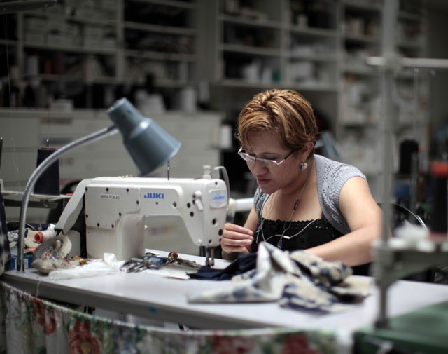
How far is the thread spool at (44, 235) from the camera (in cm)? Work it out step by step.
Edges: (34, 241), (55, 231)
Physical span ≈ 7.2 cm
Apparent span = √((55 − 34)² + (241 − 231)²) = 23 px
Focal length ≈ 550 px
Depth = focal length × physical span ÷ apparent span = 550 × 7.2 ÷ 23 = 172.2 cm
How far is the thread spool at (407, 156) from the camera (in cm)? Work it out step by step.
Edges: (409, 139), (408, 175)
Physical span ≈ 22.1 cm
Apparent span = √((409 − 408)² + (175 − 139)²) = 36 px
Depth = focal length × physical span ÷ apparent span = 550 × 22.1 ÷ 36 = 337.6 cm
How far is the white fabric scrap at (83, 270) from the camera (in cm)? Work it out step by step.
Edges: (49, 273), (124, 263)
Physical span ≈ 21.8 cm
Apparent span = √((124 − 49)² + (273 − 263)²) = 76 px
Depth = focal length × physical span ÷ apparent span = 550 × 21.8 ÷ 76 = 157.8 cm
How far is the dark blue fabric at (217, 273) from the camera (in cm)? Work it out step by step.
Edges: (189, 278), (256, 259)
Physical span ≈ 18.7 cm
Apparent span = √((256 − 189)² + (278 − 259)²) = 70 px
Depth = focal length × physical span ÷ apparent span = 550 × 18.7 ÷ 70 = 146.9 cm
